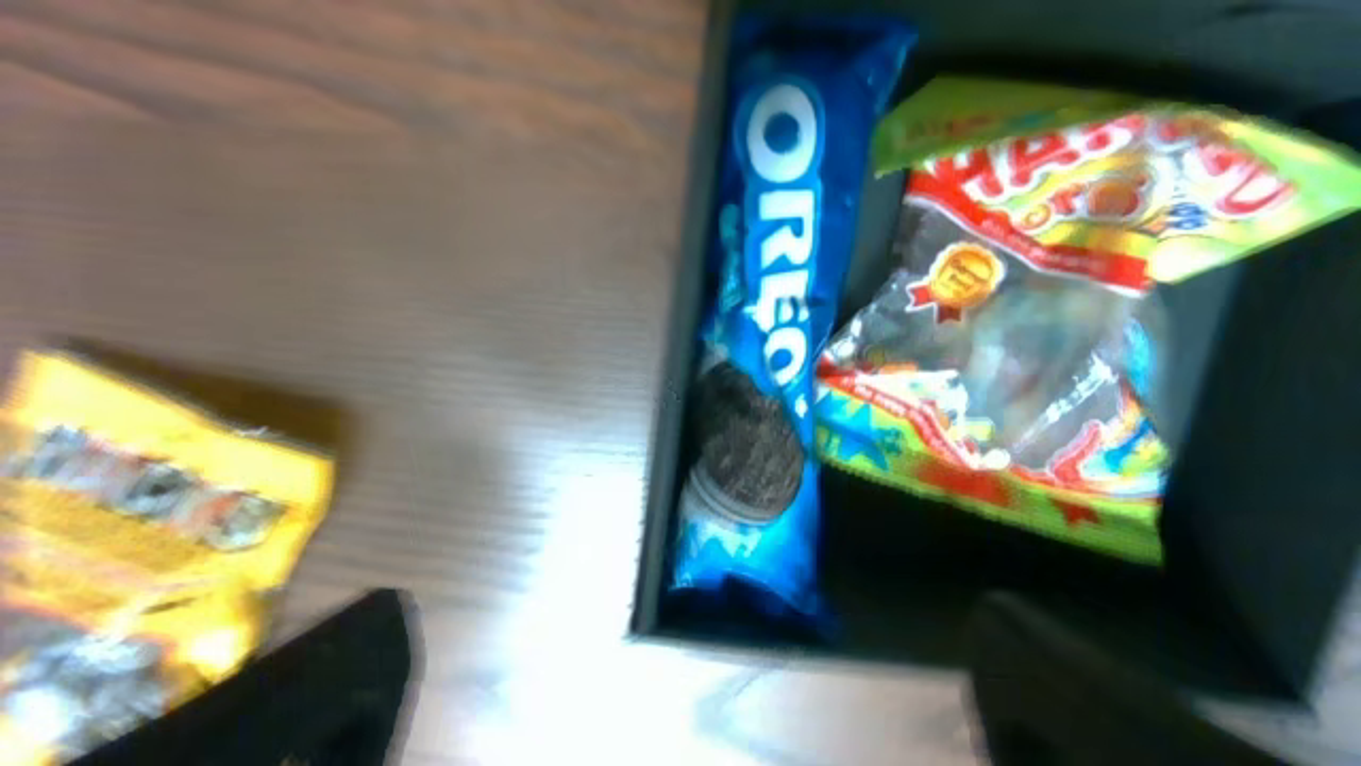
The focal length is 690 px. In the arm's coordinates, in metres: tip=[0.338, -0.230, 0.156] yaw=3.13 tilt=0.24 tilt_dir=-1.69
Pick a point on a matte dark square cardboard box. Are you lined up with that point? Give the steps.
Matte dark square cardboard box: at (1221, 620)
Where the gripper would land: (673, 447)
Error right in the picture ≈ 0.182 m
Error up in the picture ≈ -0.070 m
Picture right, in the arm's axes = (cos(yaw), sin(yaw)) = (cos(3.13), sin(3.13)) = (-1.000, 0.012)
Picture up, in the arm's axes = (-sin(yaw), cos(yaw)) = (-0.012, -1.000)
Move = error right × picture right + error up × picture up = 0.182 × (-1.000, 0.012) + (-0.070) × (-0.012, -1.000) = (-0.181, 0.072) m
Target = tip + move = (0.338, -0.230) + (-0.181, 0.072) = (0.157, -0.158) m
Length of the move = √((-0.181)² + 0.072²) = 0.195 m
Lined up (within 0.02 m)? 0.195 ≥ 0.02, so no
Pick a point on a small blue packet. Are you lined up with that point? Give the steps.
Small blue packet: at (815, 64)
Where the gripper would land: (673, 447)
Error right in the picture ≈ 0.040 m
Error up in the picture ≈ 0.099 m
Picture right, in the arm's axes = (cos(yaw), sin(yaw)) = (cos(3.13), sin(3.13)) = (-1.000, 0.012)
Picture up, in the arm's axes = (-sin(yaw), cos(yaw)) = (-0.012, -1.000)
Move = error right × picture right + error up × picture up = 0.040 × (-1.000, 0.012) + 0.099 × (-0.012, -1.000) = (-0.041, -0.099) m
Target = tip + move = (0.338, -0.230) + (-0.041, -0.099) = (0.297, -0.329) m
Length of the move = √((-0.041)² + (-0.099)²) = 0.107 m
Lined up (within 0.02 m)? 0.107 ≥ 0.02, so no
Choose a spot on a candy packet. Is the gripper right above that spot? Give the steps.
Candy packet: at (989, 373)
Where the gripper would land: (673, 447)
Error right in the picture ≈ 0.100 m
Error up in the picture ≈ 0.011 m
Picture right, in the arm's axes = (cos(yaw), sin(yaw)) = (cos(3.13), sin(3.13)) = (-1.000, 0.012)
Picture up, in the arm's axes = (-sin(yaw), cos(yaw)) = (-0.012, -1.000)
Move = error right × picture right + error up × picture up = 0.100 × (-1.000, 0.012) + 0.011 × (-0.012, -1.000) = (-0.100, -0.010) m
Target = tip + move = (0.338, -0.230) + (-0.100, -0.010) = (0.238, -0.240) m
Length of the move = √((-0.100)² + (-0.010)²) = 0.100 m
Lined up (within 0.02 m)? 0.100 ≥ 0.02, so no
